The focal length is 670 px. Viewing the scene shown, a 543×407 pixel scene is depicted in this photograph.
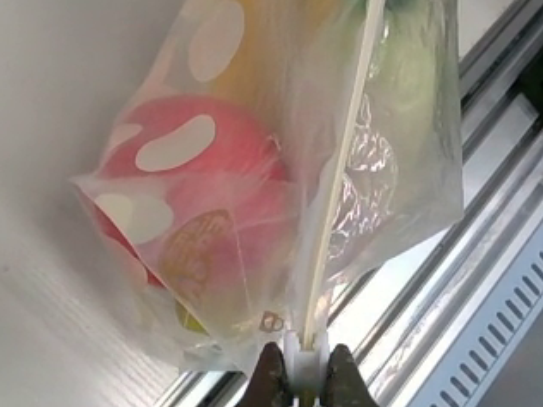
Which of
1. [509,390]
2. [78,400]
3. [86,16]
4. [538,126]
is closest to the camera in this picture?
[78,400]

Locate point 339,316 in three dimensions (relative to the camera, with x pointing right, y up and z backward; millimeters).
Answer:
(41, -68, -396)

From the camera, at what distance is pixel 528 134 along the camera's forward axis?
469 mm

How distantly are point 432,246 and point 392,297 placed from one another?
4.5 cm

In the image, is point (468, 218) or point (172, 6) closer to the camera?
point (172, 6)

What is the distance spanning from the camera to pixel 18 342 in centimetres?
33.4

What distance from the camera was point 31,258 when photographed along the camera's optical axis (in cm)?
34.4

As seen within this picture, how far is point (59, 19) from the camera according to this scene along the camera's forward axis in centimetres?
37.2

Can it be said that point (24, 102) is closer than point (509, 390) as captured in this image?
Yes

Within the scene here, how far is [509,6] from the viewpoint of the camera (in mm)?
483

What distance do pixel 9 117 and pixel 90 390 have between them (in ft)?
0.473

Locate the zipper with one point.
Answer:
(351, 117)

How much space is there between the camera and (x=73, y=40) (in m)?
0.372

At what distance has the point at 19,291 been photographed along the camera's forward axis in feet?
1.113

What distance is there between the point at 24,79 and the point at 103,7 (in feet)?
0.195

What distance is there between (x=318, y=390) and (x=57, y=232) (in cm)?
26.7

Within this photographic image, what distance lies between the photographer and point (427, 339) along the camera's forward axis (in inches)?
16.26

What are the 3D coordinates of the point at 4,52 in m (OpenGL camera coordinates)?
(-0.135, 0.075, -0.359)
